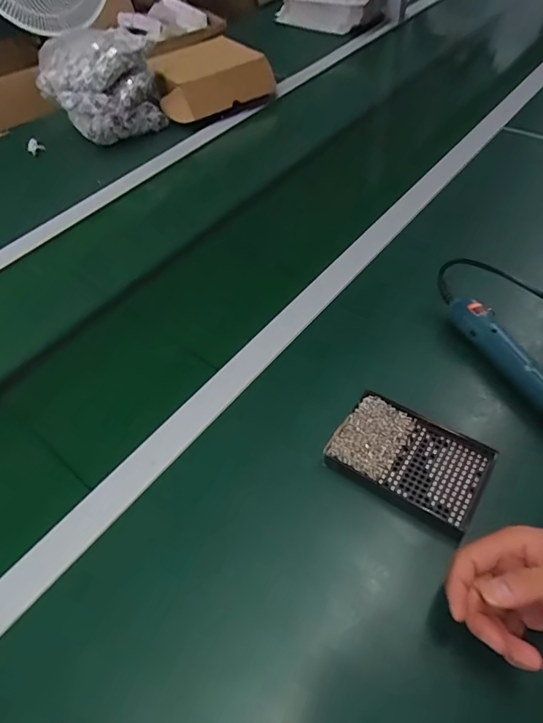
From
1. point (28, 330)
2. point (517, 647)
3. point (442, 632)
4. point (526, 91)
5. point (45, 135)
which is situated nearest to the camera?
point (517, 647)

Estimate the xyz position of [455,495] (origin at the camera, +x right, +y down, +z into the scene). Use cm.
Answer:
(16.7, 12.2, 41.0)

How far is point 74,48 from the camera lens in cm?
78.4

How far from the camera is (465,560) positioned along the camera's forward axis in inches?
13.17

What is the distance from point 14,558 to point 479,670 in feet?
1.421

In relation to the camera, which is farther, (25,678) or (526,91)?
(526,91)

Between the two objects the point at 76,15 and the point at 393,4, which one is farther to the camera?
the point at 76,15

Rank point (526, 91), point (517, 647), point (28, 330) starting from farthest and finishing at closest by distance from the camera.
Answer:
point (526, 91)
point (28, 330)
point (517, 647)

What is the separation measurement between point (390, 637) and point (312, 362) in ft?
1.085

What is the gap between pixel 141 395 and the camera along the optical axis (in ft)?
1.711

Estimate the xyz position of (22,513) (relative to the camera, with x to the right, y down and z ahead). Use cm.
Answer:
(-25.9, 15.8, 47.2)

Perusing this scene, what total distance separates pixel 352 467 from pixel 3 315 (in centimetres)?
51.0

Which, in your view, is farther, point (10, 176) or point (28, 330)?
point (10, 176)

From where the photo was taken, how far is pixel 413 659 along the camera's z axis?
1.177 ft

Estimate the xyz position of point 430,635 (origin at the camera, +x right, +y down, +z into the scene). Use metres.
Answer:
(0.127, 0.219, 0.362)

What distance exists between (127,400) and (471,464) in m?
0.368

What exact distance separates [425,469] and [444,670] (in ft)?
0.518

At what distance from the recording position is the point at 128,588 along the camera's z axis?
49.4 centimetres

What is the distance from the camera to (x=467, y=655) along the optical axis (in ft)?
1.154

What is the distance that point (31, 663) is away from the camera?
1.408ft

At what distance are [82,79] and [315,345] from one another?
24.39 inches

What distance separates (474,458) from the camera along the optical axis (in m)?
0.426

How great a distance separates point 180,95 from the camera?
84.2 centimetres
